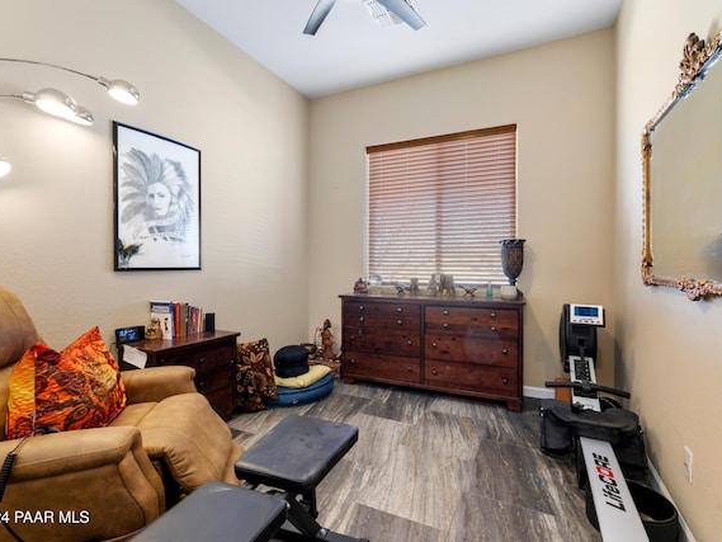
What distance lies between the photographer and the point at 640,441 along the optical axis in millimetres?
1733

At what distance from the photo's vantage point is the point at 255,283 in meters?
3.42

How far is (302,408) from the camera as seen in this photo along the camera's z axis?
9.35ft

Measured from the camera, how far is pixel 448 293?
10.8ft

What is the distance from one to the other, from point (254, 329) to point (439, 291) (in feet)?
6.31

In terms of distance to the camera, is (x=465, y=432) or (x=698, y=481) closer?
(x=698, y=481)

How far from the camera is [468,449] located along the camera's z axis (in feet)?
7.12

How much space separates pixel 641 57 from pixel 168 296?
3692 millimetres

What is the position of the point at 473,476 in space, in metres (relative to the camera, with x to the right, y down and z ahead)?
(0.66, 1.19, 1.89)

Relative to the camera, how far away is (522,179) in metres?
3.12

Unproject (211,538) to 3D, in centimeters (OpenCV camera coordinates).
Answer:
(-35, 63, 79)

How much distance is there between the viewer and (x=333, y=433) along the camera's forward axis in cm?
138

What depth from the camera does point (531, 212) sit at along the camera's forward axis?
309 centimetres

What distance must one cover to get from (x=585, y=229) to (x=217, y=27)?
3.70 metres

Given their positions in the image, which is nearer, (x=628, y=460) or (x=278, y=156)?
(x=628, y=460)

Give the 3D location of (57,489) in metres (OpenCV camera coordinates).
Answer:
(-0.97, 0.70, 1.08)

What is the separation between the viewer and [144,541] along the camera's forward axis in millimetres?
781

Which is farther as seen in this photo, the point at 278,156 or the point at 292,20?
the point at 278,156

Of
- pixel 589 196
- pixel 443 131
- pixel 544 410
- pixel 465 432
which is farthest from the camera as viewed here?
pixel 443 131

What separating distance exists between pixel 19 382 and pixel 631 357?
3.38m

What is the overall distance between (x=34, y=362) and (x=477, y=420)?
105 inches

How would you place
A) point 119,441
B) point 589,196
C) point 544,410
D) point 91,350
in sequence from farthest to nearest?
point 589,196 → point 544,410 → point 91,350 → point 119,441

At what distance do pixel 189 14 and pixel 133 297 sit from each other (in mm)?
2312
